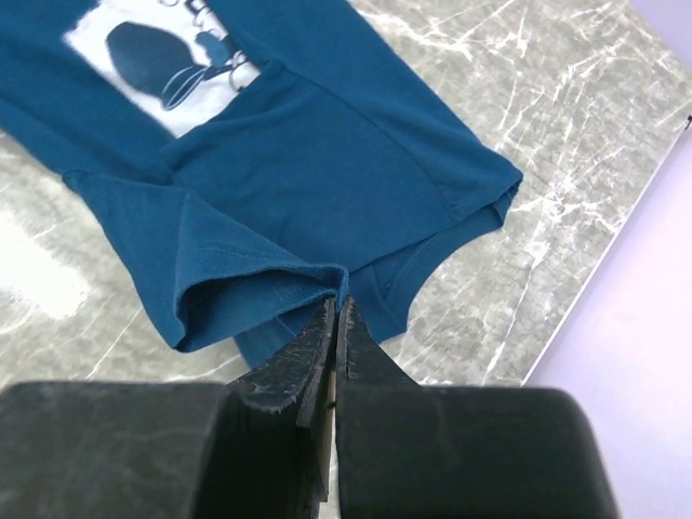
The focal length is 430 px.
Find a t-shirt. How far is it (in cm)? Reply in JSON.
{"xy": [265, 164], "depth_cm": 34.0}
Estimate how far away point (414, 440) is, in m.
0.03
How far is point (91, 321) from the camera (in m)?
0.32
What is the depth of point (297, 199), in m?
0.35
